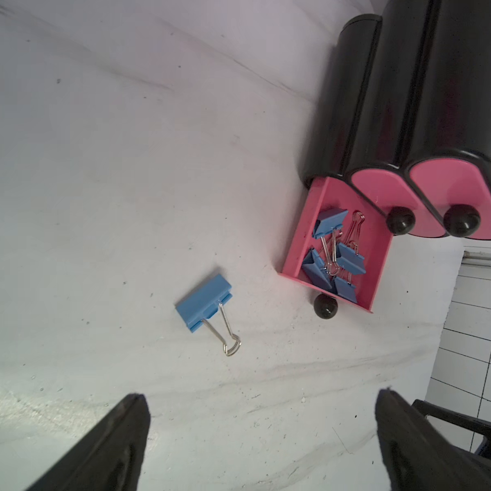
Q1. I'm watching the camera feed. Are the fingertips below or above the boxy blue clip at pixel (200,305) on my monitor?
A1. below

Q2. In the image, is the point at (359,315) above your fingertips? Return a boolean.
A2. true

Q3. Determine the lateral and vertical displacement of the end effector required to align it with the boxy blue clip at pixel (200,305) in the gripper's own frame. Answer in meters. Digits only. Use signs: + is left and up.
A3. (0.046, -0.072)

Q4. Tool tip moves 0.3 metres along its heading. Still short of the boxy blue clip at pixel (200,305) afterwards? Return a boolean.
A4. false

